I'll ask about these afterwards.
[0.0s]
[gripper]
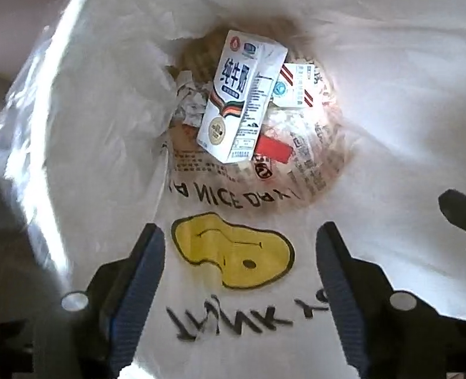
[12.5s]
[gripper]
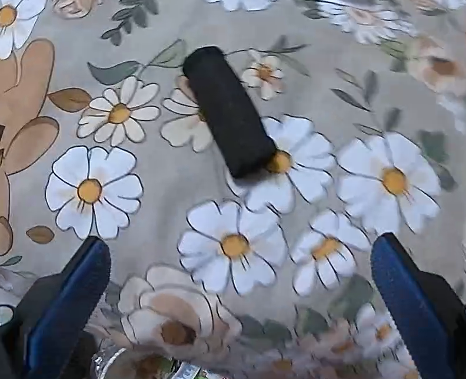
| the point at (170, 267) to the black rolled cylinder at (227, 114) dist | 0.10 m |
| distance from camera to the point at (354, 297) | 0.22 m |
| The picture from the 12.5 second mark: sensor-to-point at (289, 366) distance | 0.24 m |
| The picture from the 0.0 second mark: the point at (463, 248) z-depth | 0.20 m |
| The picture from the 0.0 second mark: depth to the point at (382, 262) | 0.25 m |
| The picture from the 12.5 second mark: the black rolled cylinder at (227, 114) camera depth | 0.22 m |
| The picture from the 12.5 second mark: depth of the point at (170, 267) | 0.21 m |
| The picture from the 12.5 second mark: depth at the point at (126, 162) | 0.22 m |
